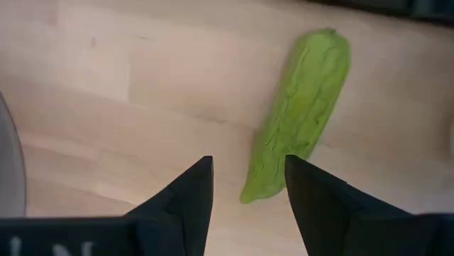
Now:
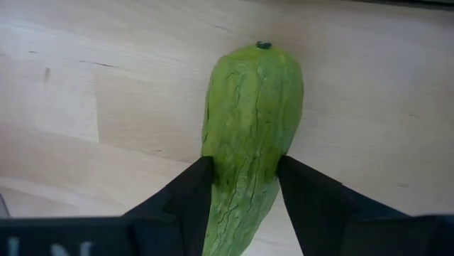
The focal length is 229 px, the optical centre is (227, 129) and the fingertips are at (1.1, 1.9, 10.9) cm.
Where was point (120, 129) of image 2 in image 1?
[154, 92]
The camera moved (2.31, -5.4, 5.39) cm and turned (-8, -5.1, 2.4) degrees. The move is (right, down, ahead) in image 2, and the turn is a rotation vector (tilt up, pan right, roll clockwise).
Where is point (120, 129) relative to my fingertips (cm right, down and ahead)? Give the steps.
In image 1: (154, 92)
Lens distortion: small
Without the rotation = (154, 92) rotated by (8, 5.1, -2.4) degrees = (172, 62)
Shift in y = 62 - 129 = -67 px
Pixels from centre = 62 - 129 = -67 px
Depth = (focal length * move down - pixels from centre * move ahead) / shift = (229 * (-5.4) - (-67) * 5.39) / (-67) = (-1236.6 - (-361.13)) / (-67) = -875.47 / (-67) = 13.1 cm
Right of the camera = (x - centre x) * depth / focal length = (120 - 227) * 13.1 / 229 = -6.1 cm
Down from the camera = (y - centre y) * depth / focal length = (129 - 129) * 13.1 / 229 = 0.0 cm
From the fingertips = (right, down, depth) - fingertips = (-6.1, 0.0, 13.1) - (1.1, 1.9, 10.9) = (-7.2, -1.9, 2.2) cm
Would the fingertips close on that exact spot? no
